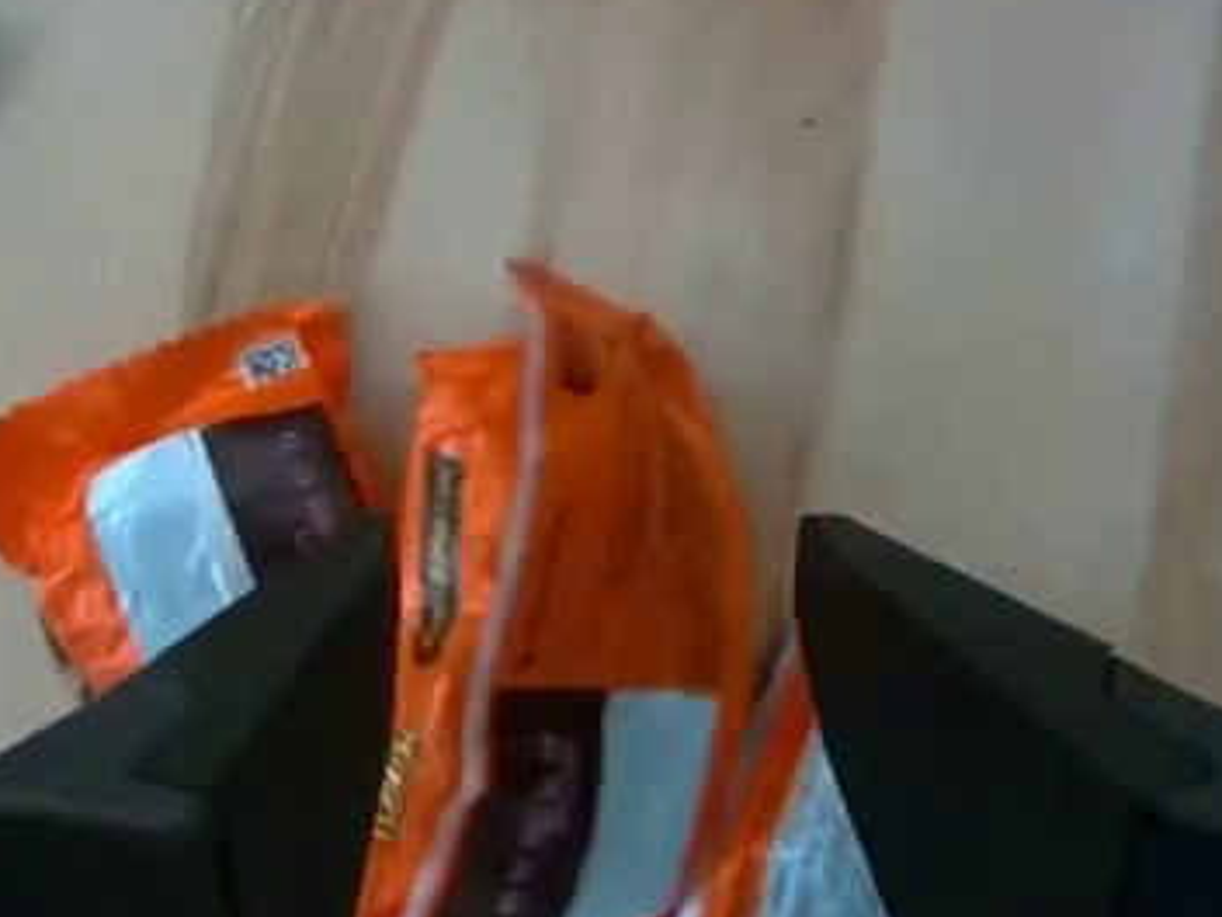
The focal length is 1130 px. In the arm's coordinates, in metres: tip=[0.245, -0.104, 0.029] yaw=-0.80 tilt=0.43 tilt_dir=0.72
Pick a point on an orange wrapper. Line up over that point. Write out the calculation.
Orange wrapper: at (168, 477)
Where the gripper would land: (592, 552)
Gap right in the image ≈ -0.047 m
Gap up in the image ≈ 0.008 m
Image right, in the arm's axes = (cos(yaw), sin(yaw)) = (cos(-0.80), sin(-0.80)) = (0.697, -0.717)
Image up, in the arm's axes = (-sin(yaw), cos(yaw)) = (0.717, 0.697)
Move = gap right × image right + gap up × image up = -0.047 × (0.697, -0.717) + 0.008 × (0.717, 0.697) = (-0.027, 0.039) m
New position = tip + move = (0.245, -0.104) + (-0.027, 0.039) = (0.218, -0.065) m
Length of the move = √((-0.027)² + 0.039²) = 0.047 m
Lined up already (within 0.02 m)? 0.047 ≥ 0.02, so no
